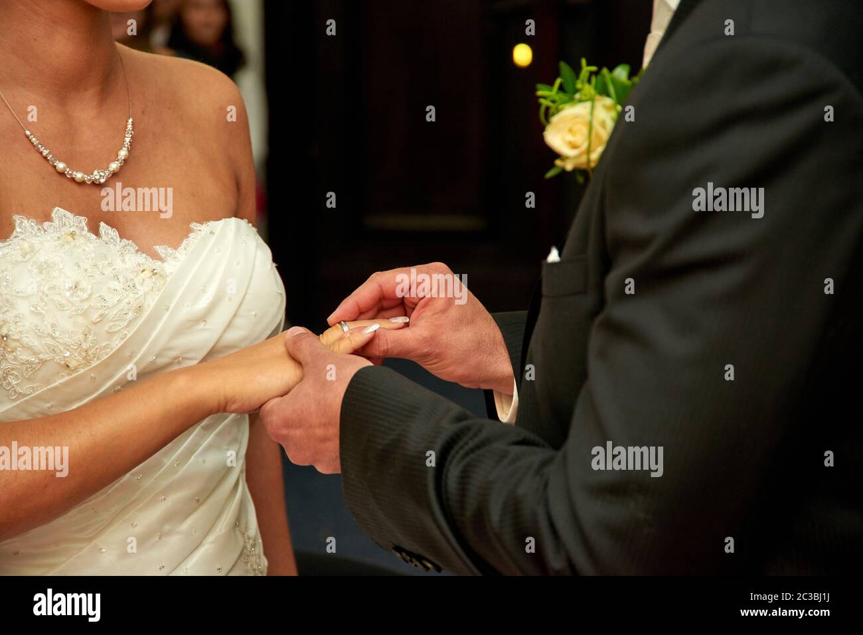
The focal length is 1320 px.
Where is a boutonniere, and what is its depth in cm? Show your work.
Position in the image: (581, 114)
Edges: (549, 178), (603, 68)
Size in pixels = sqrt((603 - 549)^2 + (178 - 68)^2) = 123 px
Physical size: about 10.5 cm
Distance from the camera = focal length * physical size / size in pixels = 1320 * 10.5 / 123 = 112.7 cm
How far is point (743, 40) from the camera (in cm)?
60.5
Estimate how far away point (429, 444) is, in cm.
67.8
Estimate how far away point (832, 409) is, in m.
0.623
